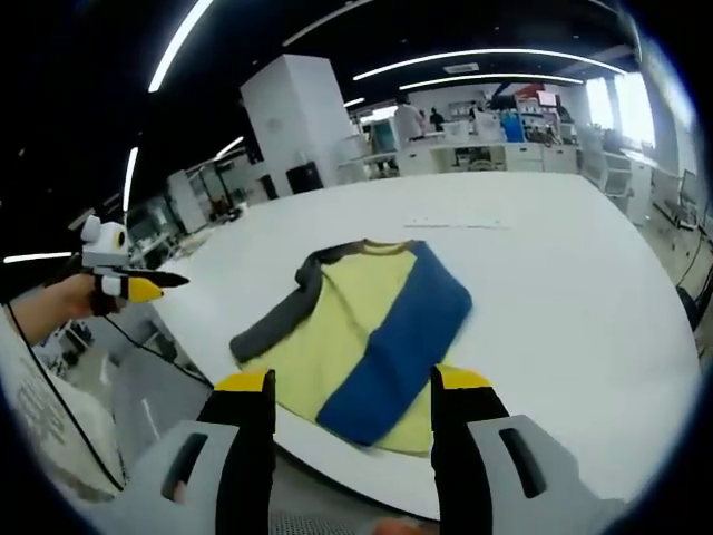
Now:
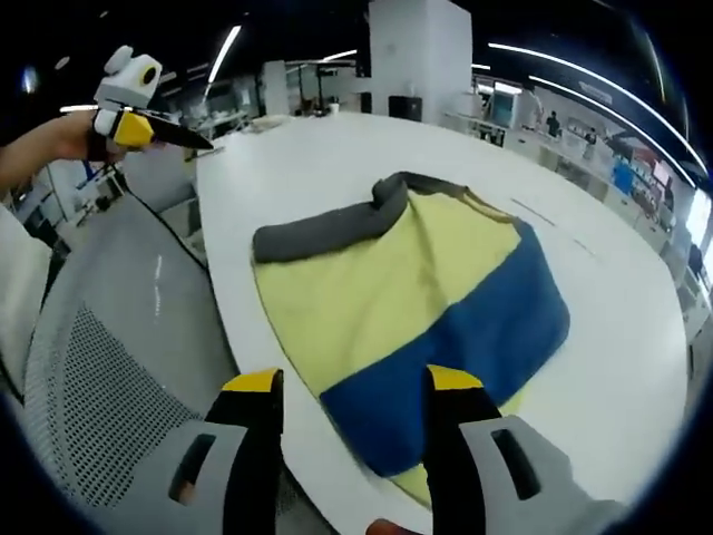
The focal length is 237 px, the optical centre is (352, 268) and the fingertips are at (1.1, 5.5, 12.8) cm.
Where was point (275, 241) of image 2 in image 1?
[247, 343]
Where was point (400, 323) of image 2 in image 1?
[347, 357]
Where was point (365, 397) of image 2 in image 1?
[341, 407]
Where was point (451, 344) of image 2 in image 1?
[381, 355]
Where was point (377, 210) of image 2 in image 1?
[304, 292]
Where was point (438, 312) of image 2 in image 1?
[365, 340]
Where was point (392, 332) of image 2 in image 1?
[344, 365]
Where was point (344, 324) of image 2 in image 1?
[312, 374]
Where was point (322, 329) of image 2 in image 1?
[300, 383]
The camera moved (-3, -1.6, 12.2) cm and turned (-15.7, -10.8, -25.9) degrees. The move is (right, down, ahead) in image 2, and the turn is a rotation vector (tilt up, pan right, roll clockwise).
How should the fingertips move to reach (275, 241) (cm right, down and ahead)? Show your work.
Match in image 1: (247, 343)
Lens distortion: too large to triangulate
Estimated depth ≈ 30.4 cm
Right of the camera ≈ -10.2 cm
Down from the camera ≈ -3.7 cm
Offset = (right, down, depth) - fingertips = (-10.2, -3.7, 30.4) - (1.1, 5.5, 12.8) = (-11.3, -9.2, 17.6) cm
Between the fingers? no
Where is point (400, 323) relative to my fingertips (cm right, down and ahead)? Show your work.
Match in image 1: (347, 357)
Lens distortion: too large to triangulate
Estimated depth ≈ 21.5 cm
Right of the camera ≈ 4.6 cm
Down from the camera ≈ 5.2 cm
Offset = (right, down, depth) - fingertips = (4.6, 5.2, 21.5) - (1.1, 5.5, 12.8) = (3.5, -0.3, 8.7) cm
Between the fingers? no
